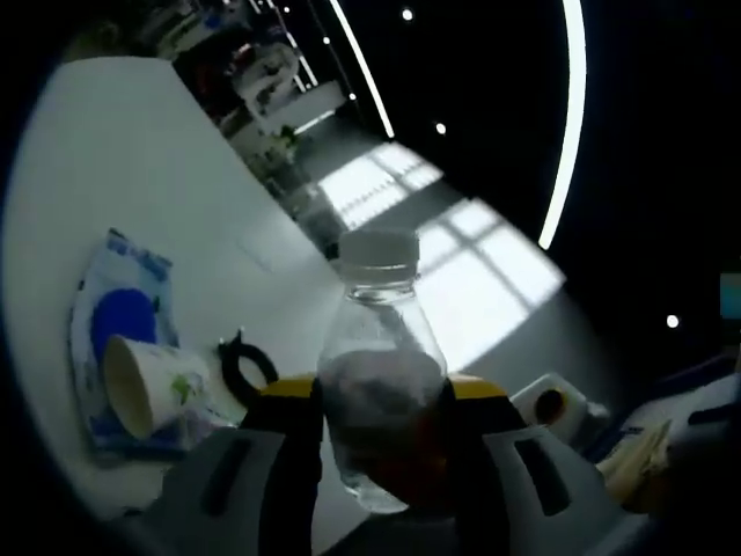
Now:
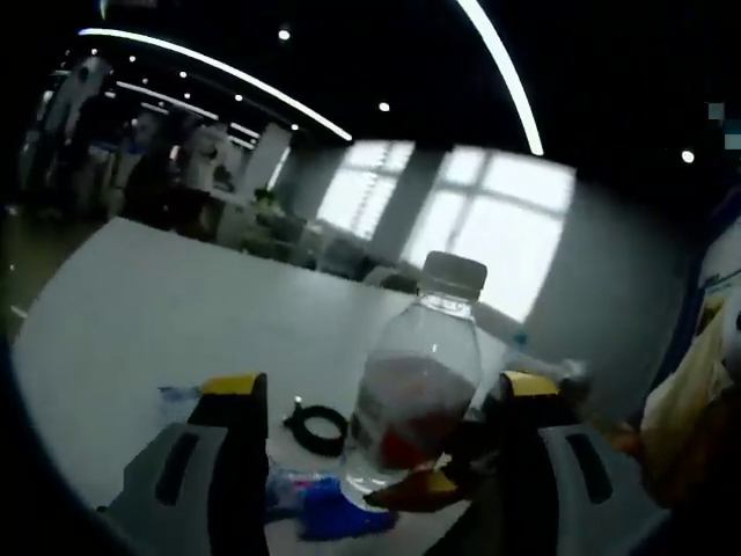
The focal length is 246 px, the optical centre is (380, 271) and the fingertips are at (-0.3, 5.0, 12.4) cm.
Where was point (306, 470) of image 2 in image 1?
[225, 414]
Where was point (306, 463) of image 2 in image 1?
[226, 405]
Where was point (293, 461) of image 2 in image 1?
[218, 399]
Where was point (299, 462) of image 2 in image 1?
[222, 402]
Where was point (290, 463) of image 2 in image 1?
[215, 400]
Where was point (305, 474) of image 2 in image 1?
[223, 418]
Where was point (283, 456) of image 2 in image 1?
[210, 387]
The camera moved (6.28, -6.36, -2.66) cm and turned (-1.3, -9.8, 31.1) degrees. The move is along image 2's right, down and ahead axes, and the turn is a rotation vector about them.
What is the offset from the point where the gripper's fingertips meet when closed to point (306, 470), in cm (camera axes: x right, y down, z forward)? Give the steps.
Match in image 1: (225, 414)
Lens distortion: too large to triangulate
Depth ≈ 23.8 cm
Right of the camera ≈ -10.0 cm
Down from the camera ≈ 26.8 cm
From the fingertips = (right, down, depth) - fingertips = (-10.0, 26.8, 23.8) - (-0.3, 5.0, 12.4) = (-9.7, 21.8, 11.4) cm
Would closing now pinch that exact spot? no
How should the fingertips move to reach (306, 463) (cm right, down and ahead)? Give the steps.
Match in image 1: (226, 405)
Lens distortion: too large to triangulate
Depth ≈ 25.1 cm
Right of the camera ≈ -10.2 cm
Down from the camera ≈ 26.6 cm
From the fingertips = (right, down, depth) - fingertips = (-10.2, 26.6, 25.1) - (-0.3, 5.0, 12.4) = (-9.9, 21.6, 12.7) cm
Would closing now pinch that exact spot? no
